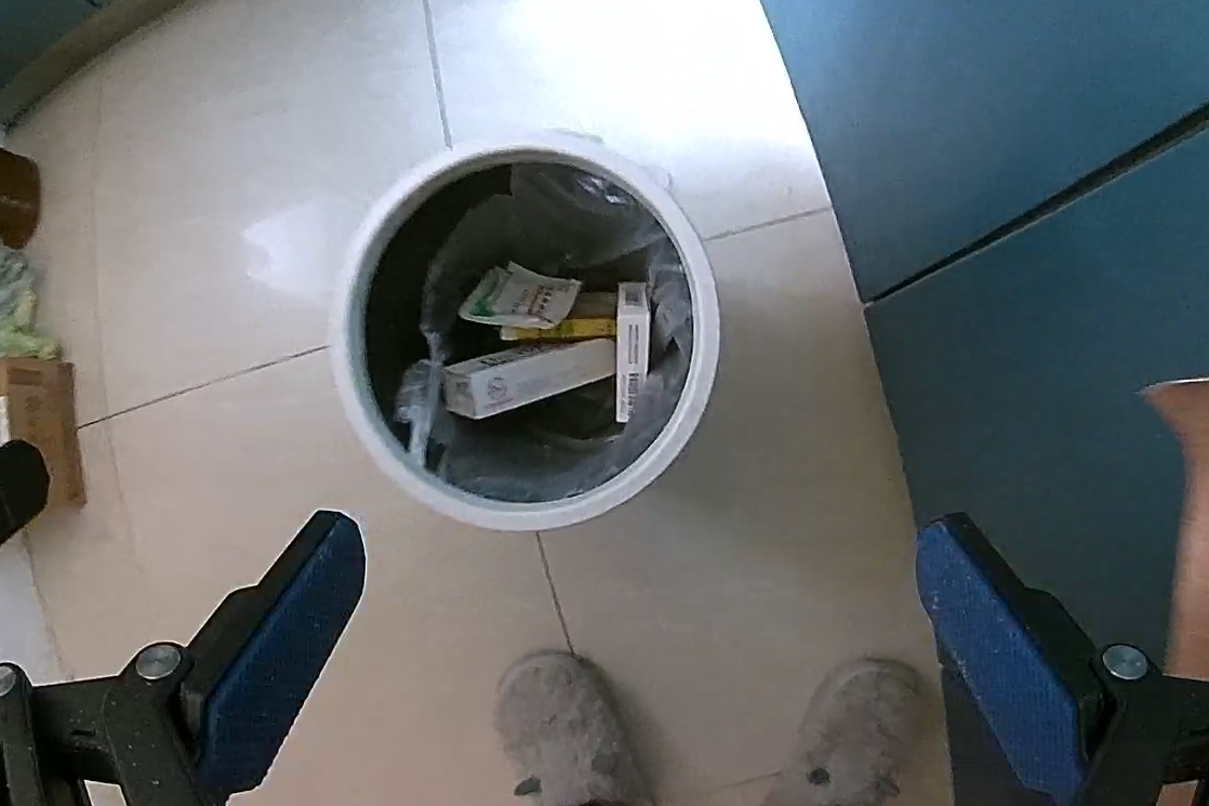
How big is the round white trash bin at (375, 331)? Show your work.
True span: about 24.8 cm
Edges: (502, 143), (548, 528)
Span in pixels = sqrt((548 - 502)^2 + (528 - 143)^2) = 388 px
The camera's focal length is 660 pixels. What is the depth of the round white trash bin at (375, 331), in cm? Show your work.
Distance from the camera = focal length * true span / span in pixels = 660 * 24.8 / 388 = 42.2 cm
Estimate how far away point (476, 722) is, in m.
0.631
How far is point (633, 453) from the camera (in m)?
0.421
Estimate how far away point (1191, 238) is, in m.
0.150
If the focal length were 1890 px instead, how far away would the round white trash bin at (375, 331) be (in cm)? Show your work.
Distance from the camera = focal length * true span / span in pixels = 1890 * 24.8 / 388 = 120.8 cm
